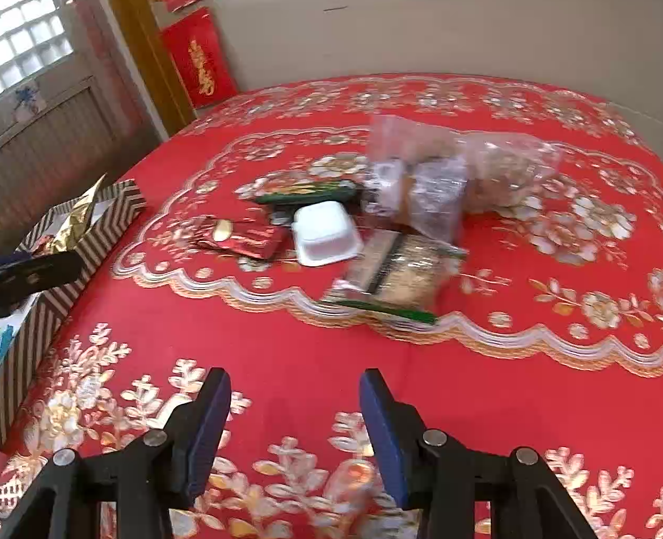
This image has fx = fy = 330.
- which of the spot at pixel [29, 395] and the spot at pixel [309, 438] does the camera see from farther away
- The spot at pixel [29, 395].
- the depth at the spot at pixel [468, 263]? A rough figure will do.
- 192 millimetres.
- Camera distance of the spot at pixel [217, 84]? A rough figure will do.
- 681 millimetres.
